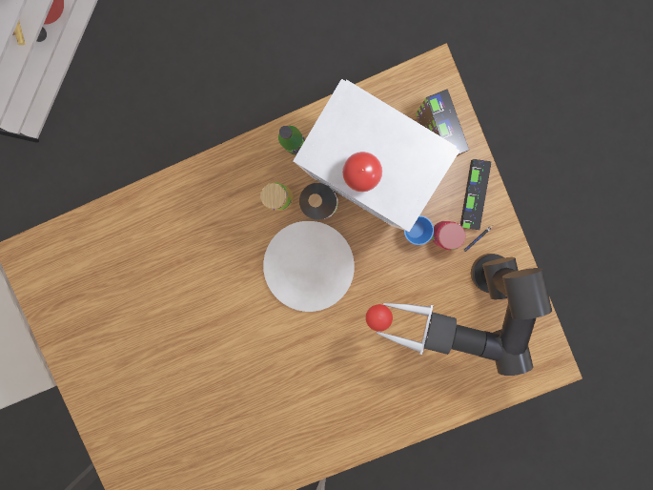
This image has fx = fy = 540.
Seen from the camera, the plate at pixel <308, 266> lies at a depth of 5.1 ft.
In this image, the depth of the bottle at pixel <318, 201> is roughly 4.0 ft.
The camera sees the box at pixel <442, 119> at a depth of 4.2 ft.
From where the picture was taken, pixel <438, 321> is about 4.1 ft away.
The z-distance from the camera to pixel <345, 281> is 5.0 ft.
